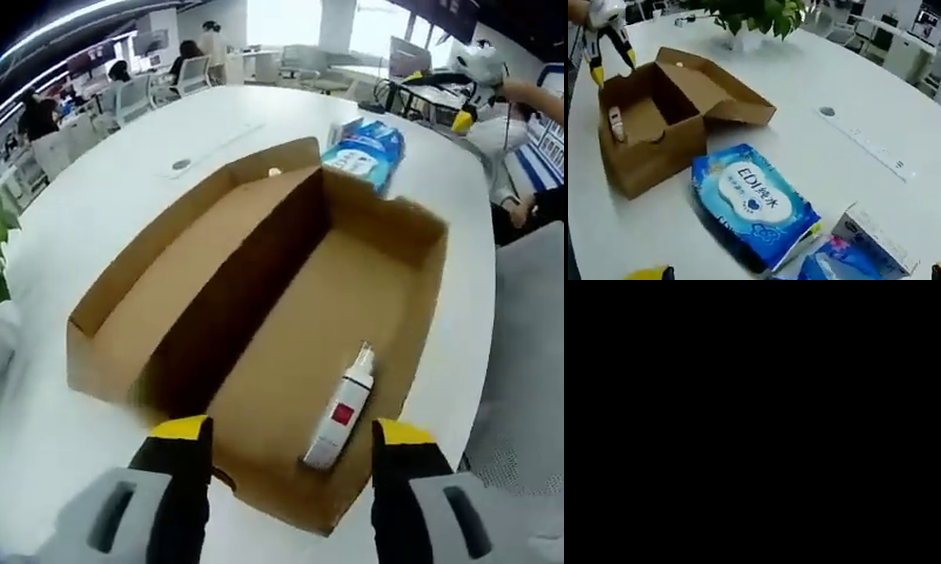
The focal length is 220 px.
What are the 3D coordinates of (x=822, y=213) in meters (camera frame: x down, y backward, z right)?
(0.109, -0.305, 0.099)

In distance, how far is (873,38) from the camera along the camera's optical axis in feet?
12.845

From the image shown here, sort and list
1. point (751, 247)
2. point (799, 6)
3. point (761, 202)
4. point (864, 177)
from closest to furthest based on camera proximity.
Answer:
point (751, 247)
point (761, 202)
point (864, 177)
point (799, 6)

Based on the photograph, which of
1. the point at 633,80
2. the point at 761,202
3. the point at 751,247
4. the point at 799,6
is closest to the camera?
the point at 751,247

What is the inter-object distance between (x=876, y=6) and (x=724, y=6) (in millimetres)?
5290

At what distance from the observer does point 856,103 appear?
1.842ft

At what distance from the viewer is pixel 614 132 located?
387 mm

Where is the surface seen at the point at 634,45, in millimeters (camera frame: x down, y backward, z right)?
(-473, -903, -608)

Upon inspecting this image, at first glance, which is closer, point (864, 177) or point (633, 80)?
point (864, 177)

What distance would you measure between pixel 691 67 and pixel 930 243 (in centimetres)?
67.1

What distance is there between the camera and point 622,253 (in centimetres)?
24.3

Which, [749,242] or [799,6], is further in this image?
[799,6]

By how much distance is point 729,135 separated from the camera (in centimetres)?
42.6

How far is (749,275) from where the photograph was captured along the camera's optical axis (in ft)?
0.771

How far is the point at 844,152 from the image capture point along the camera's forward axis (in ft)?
1.336

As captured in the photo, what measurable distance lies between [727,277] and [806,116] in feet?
1.211

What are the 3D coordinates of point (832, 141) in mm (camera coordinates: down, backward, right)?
(0, -432, 158)

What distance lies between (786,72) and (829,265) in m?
0.581

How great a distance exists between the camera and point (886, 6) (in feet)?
12.706

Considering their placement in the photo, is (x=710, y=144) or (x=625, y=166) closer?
(x=625, y=166)

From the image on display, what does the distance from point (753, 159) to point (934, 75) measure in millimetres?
2932

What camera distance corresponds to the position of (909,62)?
7.563ft

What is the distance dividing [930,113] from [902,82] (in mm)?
234
